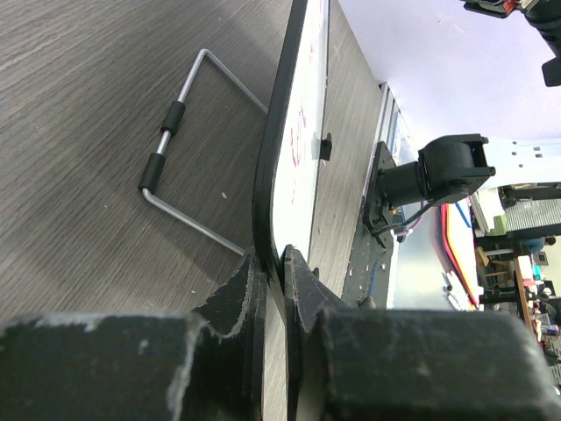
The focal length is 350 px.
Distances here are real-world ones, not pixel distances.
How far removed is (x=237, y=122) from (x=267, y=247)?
21.8cm

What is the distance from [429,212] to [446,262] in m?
0.129

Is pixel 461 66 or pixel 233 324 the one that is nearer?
pixel 233 324

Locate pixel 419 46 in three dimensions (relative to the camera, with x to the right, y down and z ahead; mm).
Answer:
(264, -316, 652)

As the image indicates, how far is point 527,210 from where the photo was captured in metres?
2.603

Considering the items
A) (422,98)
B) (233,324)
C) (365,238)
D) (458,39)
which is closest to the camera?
(233,324)

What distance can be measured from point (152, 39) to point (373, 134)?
0.433m

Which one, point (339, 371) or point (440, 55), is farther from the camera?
point (440, 55)

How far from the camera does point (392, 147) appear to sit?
65.4cm

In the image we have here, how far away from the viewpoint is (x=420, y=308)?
1.905 ft

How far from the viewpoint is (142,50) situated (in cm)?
24.0

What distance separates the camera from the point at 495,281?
2.920 m

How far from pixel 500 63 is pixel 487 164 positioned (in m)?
0.321

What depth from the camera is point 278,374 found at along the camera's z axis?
0.272 m

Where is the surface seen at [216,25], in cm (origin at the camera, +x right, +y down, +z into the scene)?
(-6.0, -17.1, 31.4)

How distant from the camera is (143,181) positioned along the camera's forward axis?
0.214m

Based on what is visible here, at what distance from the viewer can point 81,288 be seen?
0.574 ft

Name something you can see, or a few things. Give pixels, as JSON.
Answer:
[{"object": "whiteboard", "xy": [282, 167]}]
